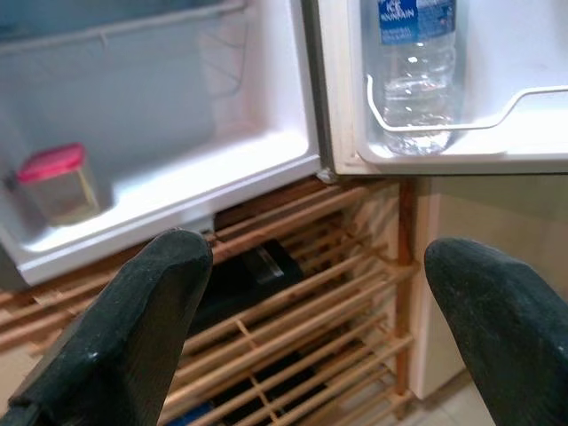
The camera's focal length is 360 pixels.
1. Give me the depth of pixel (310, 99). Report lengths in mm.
About 457mm.
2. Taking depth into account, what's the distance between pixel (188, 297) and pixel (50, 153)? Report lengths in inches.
approx 17.5in
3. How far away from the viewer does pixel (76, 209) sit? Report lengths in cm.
41.2cm or so.
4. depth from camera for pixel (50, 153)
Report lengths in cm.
Pixel (50, 153) sits about 43.0cm away.
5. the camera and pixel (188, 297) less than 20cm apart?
Yes
